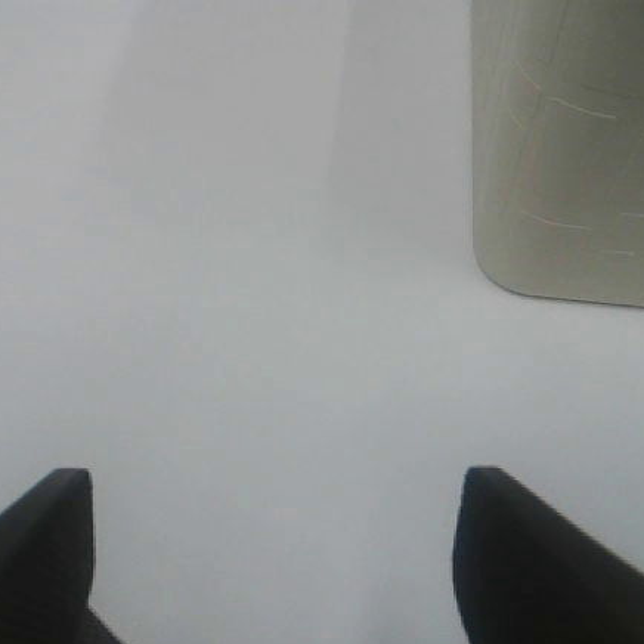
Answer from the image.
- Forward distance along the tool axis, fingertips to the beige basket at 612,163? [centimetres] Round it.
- 20 centimetres.
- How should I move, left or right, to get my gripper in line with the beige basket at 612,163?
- Right.
